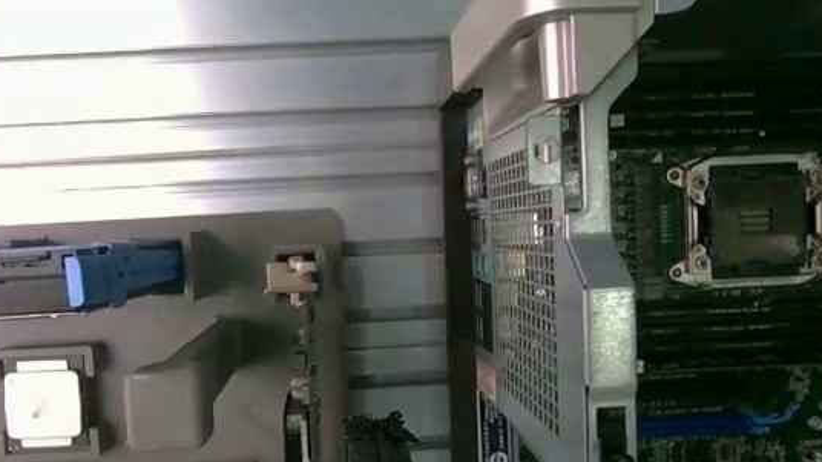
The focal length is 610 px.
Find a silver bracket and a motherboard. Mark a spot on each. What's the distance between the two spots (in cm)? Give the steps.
Silver bracket: pixel (543, 129), depth ≈ 20.8 cm
Motherboard: pixel (724, 158), depth ≈ 34.5 cm
Offset across the image ≈ 15.0 cm
Depth offset = 34.5 − 20.8 = 13.7 cm
Total distance = √(offset across the image² + depth offset²) = √(15.0² + 13.7²) = 20.3 cm
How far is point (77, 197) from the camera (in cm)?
36.1
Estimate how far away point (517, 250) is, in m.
0.264
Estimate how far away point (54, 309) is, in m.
0.204
